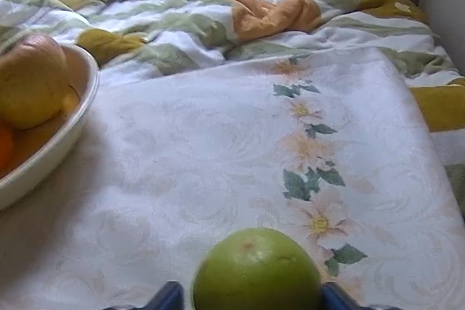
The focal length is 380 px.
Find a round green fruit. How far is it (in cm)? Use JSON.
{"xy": [256, 286], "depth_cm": 11.6}
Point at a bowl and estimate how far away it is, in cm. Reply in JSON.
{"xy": [6, 190], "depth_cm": 17.3}
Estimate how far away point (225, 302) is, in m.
0.118
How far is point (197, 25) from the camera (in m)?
0.628
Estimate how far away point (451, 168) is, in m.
0.387
